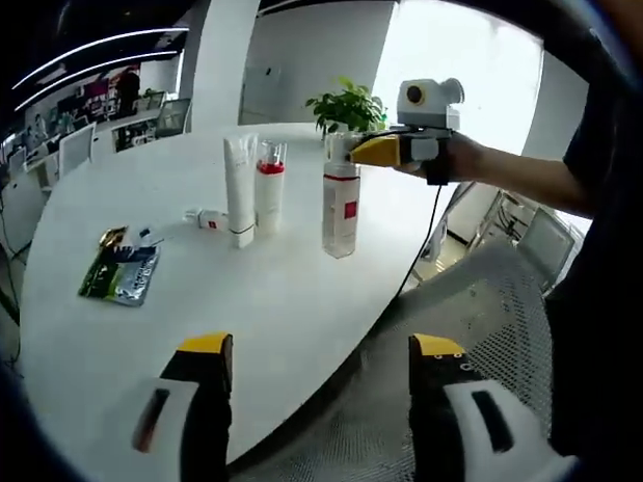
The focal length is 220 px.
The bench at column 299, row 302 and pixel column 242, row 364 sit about 11.5 cm from each other.
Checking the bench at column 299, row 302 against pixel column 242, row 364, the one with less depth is pixel column 242, row 364.
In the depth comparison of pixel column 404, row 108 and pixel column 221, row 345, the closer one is pixel column 221, row 345.
